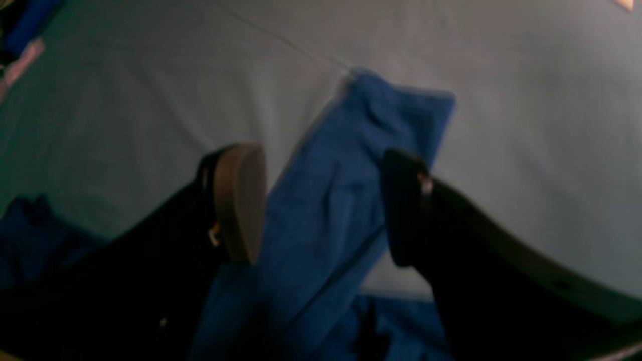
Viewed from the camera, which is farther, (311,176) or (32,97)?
(32,97)

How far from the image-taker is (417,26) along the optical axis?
268 millimetres

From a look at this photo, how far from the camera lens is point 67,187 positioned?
282 millimetres

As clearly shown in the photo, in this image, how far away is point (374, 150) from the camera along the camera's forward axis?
9.16 inches

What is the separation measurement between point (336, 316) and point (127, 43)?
0.40 meters

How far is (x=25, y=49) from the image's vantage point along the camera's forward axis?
37.8 cm

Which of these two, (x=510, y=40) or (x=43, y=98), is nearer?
(x=510, y=40)

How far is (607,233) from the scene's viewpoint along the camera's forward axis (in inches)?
6.98

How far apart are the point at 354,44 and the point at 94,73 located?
1.040 feet

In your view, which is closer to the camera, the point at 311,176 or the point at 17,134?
the point at 311,176

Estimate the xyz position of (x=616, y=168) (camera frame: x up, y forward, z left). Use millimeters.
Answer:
(9, 191, -208)

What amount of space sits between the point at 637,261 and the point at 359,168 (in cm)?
18.8

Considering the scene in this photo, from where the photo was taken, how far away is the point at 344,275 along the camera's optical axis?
0.653 feet

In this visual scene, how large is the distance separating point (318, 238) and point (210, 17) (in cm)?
29.7

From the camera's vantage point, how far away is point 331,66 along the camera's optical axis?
0.889ft

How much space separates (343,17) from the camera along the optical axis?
11.43 inches

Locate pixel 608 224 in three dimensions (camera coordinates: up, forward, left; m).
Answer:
(-0.029, 0.179, -0.190)

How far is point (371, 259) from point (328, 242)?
35mm

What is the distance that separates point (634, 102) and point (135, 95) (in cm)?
46.1

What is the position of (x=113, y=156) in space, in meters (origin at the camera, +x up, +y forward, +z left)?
(0.026, 0.284, 0.217)

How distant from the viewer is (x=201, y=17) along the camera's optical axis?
0.33 meters
